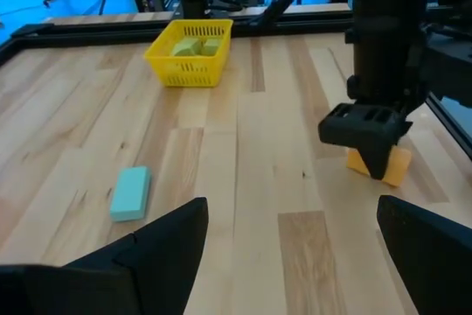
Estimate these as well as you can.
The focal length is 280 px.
[request] Suppose the picture is spun 180°: on which side of the orange block at [400, 156] does the green block at [128, 202] land, left or right?
[reply] right
[request] If the image's left-right axis were reversed, which side of the green block at [128, 202] would the orange block at [400, 156] be on: right or left?
[reply] left
